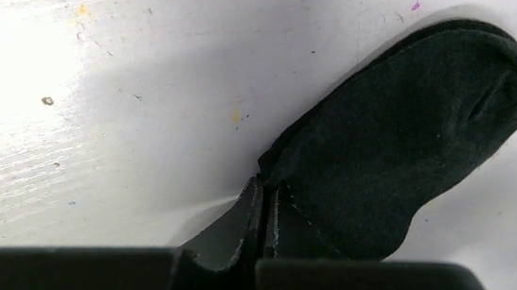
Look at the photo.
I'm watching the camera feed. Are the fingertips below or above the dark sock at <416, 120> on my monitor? Below
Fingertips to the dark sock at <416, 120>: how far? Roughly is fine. Approx. 0.07 m
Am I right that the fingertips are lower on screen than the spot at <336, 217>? No
